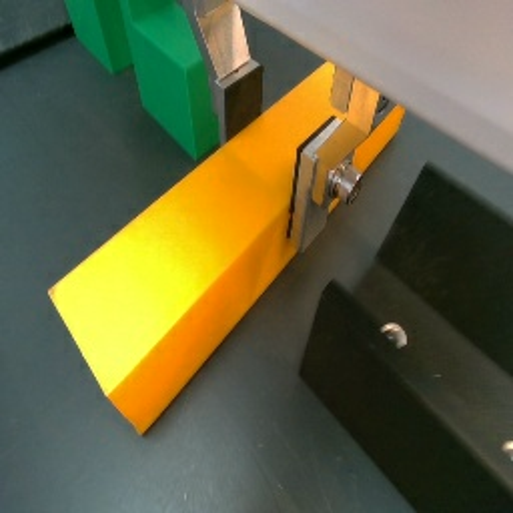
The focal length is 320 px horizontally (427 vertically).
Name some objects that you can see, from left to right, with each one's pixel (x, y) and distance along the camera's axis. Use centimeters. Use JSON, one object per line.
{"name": "green block", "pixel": [99, 25], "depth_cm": 21.4}
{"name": "green block", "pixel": [167, 59], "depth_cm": 16.4}
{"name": "black metal channel bracket", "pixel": [413, 363], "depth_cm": 8.4}

